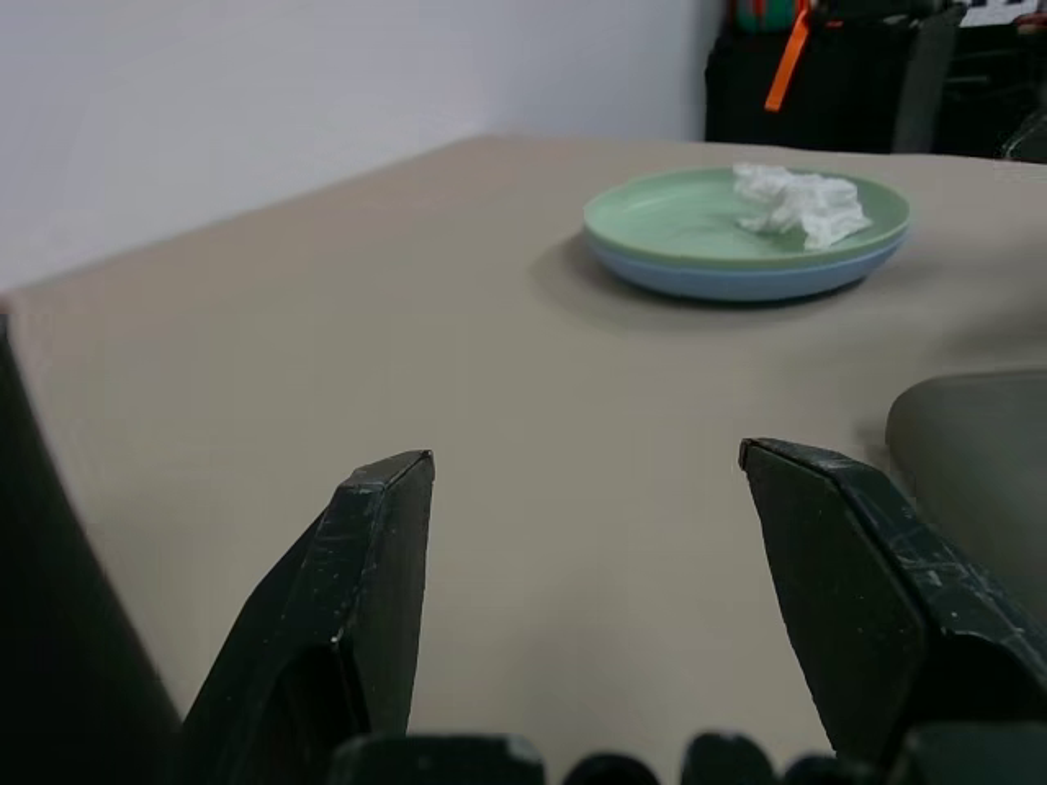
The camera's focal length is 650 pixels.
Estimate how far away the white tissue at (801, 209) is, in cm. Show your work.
Actual span ~ 7.3 cm
Opposite edges: (747, 199), (871, 223)
Span in pixels = sqrt((871 - 747)**2 + (223 - 199)**2) = 126 px
Distance = focal length * actual span / span in pixels = 650 * 7.3 / 126 = 37.7 cm
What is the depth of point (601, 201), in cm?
44.2
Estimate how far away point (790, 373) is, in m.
0.279
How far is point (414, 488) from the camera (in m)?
0.087
